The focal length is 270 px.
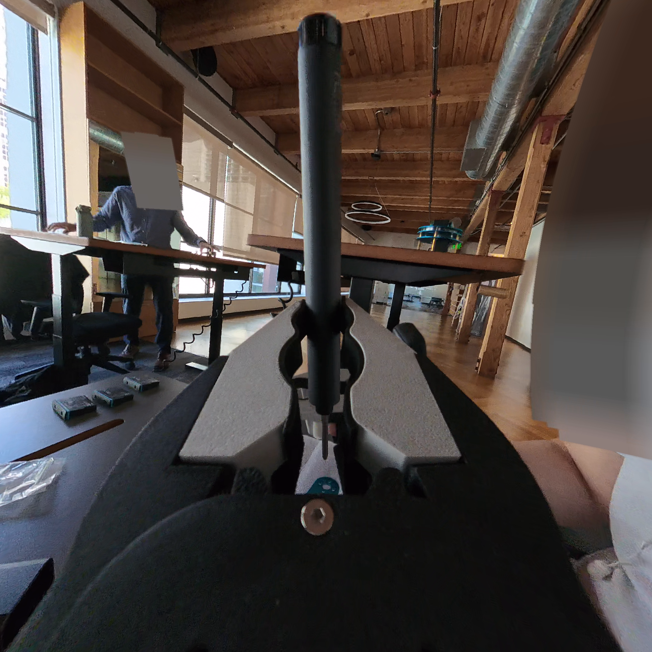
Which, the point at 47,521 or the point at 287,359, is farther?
the point at 47,521

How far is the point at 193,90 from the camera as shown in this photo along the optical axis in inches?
136.15

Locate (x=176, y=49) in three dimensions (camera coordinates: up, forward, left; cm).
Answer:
(302.2, 299.3, 164.0)

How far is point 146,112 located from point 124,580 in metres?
4.108

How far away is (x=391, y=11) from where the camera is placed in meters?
2.245

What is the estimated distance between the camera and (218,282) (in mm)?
2230

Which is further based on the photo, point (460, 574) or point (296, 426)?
point (296, 426)

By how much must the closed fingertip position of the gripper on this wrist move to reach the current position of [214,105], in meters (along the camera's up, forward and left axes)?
(3.032, 3.632, 1.547)

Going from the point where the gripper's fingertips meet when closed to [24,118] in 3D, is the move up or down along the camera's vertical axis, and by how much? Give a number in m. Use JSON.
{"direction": "up", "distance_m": 1.799}

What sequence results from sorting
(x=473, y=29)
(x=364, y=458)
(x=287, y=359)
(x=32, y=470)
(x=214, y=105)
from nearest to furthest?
(x=364, y=458) < (x=287, y=359) < (x=32, y=470) < (x=473, y=29) < (x=214, y=105)

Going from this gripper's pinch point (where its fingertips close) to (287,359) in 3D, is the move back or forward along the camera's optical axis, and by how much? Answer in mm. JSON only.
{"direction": "back", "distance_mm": 55}

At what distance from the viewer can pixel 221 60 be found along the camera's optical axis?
349.2 cm

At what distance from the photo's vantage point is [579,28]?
206.0 cm

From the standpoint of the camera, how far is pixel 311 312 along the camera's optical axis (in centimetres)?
12.5

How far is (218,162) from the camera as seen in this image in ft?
13.594

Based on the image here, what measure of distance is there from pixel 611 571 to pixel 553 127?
13.377 feet

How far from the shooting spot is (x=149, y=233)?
2080 mm

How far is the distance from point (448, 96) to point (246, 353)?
4.284 m

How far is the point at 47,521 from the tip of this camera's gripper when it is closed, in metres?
0.345

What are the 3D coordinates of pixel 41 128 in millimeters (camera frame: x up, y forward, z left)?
(1787, 2476, 2574)

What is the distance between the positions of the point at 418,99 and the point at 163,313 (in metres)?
3.709

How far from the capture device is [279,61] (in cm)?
336.3

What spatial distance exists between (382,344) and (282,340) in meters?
0.037

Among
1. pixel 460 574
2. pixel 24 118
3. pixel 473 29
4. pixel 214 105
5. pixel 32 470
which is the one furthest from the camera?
pixel 214 105

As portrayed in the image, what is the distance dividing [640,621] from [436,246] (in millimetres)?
701

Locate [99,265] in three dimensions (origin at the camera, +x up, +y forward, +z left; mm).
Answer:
(579, 2626, 2173)

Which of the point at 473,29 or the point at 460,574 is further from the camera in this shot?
the point at 473,29
